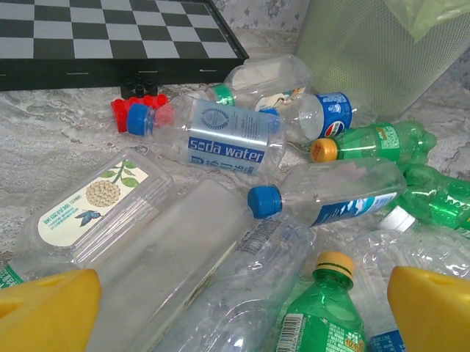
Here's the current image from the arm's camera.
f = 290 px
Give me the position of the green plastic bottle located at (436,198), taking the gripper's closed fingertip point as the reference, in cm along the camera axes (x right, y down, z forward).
20.8, -1.2, 20.9
